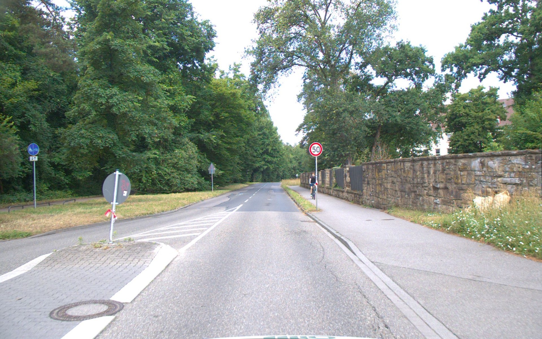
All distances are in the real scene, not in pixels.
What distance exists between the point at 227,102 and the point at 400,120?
65.6 ft

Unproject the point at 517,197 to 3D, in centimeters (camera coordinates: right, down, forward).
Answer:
(582, 71, 1098)

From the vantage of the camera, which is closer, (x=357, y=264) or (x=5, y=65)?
(x=357, y=264)

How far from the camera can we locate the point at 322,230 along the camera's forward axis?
12525mm

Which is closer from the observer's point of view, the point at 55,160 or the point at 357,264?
the point at 357,264

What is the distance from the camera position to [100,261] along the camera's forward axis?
24.8 feet

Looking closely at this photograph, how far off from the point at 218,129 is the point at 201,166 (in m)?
5.73

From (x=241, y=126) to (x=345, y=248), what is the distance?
157ft

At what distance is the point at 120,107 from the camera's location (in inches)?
958

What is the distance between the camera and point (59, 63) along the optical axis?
14134mm

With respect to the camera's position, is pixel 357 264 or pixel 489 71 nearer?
pixel 357 264

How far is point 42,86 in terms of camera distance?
33745mm

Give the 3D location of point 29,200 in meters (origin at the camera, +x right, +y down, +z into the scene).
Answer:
(-18.03, 2.40, 33.40)

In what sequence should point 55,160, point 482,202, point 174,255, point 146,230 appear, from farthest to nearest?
point 55,160, point 146,230, point 482,202, point 174,255

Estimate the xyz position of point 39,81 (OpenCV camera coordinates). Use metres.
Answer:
(-17.44, -6.01, 33.63)

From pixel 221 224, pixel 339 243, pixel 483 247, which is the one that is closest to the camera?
pixel 483 247

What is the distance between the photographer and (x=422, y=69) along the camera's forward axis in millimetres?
49826

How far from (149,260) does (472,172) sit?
420 inches

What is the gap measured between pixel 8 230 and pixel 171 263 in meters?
9.18

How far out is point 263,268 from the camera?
7.13 m

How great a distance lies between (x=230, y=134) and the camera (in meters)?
54.4

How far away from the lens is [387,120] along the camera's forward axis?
53855 mm

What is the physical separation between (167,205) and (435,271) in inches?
785
